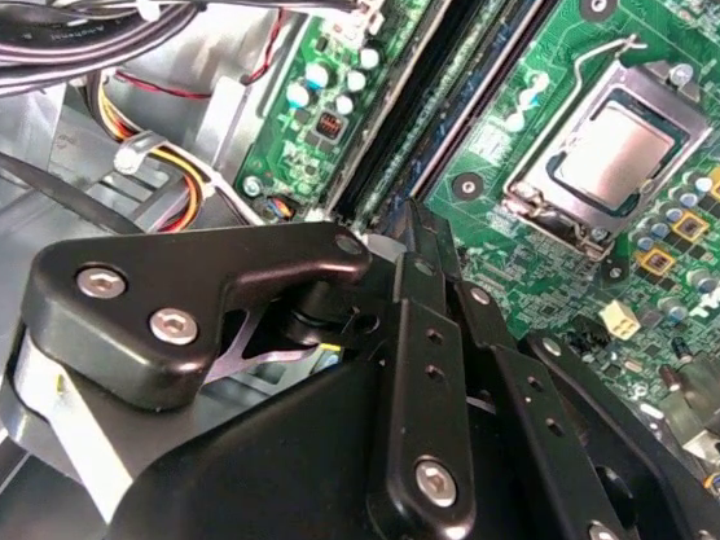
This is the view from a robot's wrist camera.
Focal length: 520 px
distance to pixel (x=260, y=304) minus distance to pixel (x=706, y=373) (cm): -13
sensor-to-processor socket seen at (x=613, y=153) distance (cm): 18
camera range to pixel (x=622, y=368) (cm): 24
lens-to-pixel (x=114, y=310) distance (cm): 7
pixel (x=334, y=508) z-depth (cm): 6
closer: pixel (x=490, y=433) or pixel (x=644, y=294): pixel (x=490, y=433)
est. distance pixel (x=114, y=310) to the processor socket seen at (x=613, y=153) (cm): 17
